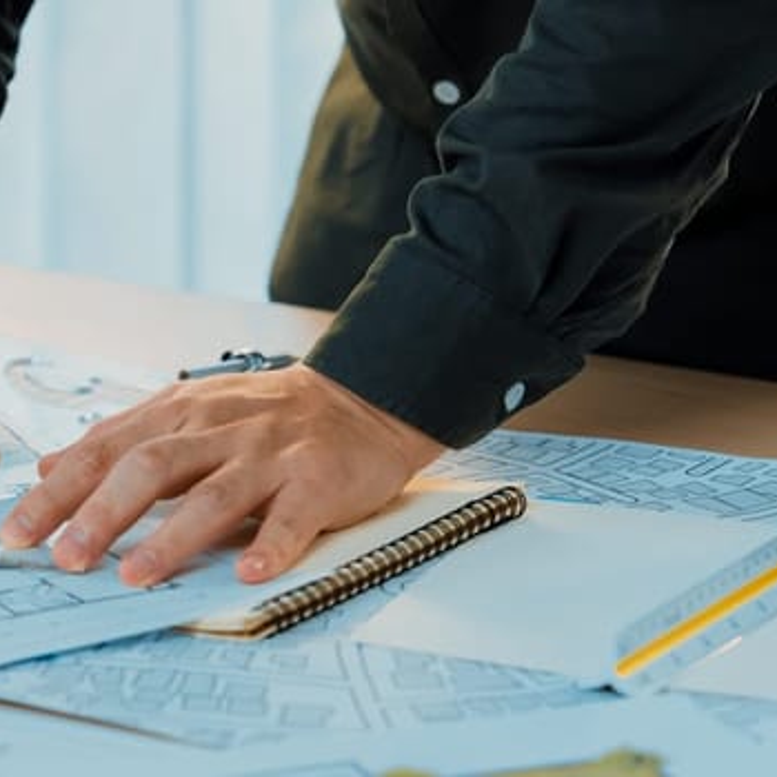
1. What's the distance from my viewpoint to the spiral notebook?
5 feet.
